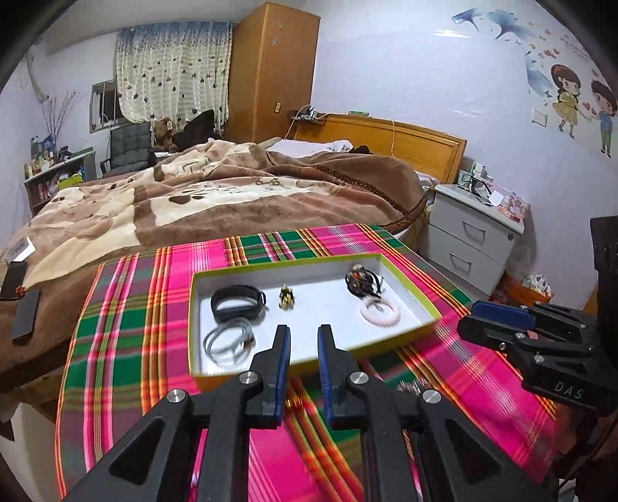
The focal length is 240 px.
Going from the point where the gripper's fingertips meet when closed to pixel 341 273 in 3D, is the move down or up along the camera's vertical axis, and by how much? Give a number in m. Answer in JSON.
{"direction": "up", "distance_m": 0.030}

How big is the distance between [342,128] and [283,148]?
474 mm

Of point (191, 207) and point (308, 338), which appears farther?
point (191, 207)

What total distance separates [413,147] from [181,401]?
1503 mm

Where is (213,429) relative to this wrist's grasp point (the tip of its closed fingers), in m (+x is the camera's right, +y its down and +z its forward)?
(-0.026, 0.009, -0.079)

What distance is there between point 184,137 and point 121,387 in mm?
2407

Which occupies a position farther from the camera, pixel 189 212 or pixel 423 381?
pixel 189 212

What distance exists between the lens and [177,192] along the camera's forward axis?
77.2 centimetres

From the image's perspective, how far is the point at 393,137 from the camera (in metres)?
1.25

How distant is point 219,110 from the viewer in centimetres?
199.0

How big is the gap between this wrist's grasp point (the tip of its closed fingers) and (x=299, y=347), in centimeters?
12.3

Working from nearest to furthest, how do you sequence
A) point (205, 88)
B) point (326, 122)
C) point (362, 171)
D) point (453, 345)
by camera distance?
point (453, 345), point (362, 171), point (326, 122), point (205, 88)

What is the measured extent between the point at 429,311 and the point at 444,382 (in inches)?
3.80

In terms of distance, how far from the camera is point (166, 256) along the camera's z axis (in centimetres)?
35.6

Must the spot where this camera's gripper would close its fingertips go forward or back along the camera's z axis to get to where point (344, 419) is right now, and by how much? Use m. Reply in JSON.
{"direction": "back", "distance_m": 0.065}

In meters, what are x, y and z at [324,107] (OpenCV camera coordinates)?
(0.159, -1.410, 1.704)

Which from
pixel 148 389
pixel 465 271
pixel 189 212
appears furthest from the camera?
pixel 465 271

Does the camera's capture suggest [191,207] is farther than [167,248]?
Yes

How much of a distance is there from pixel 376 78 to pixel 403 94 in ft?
0.90

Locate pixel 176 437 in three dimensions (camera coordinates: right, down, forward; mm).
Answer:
(-37, 48, 47)

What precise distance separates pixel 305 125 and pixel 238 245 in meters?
1.90

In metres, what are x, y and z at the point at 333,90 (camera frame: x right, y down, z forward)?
(0.225, -1.503, 1.571)

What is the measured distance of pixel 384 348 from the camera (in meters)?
0.24

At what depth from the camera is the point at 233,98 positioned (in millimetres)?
1845

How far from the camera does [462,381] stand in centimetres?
21.1

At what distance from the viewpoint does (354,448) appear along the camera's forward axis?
0.16 meters

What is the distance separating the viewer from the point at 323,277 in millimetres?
349
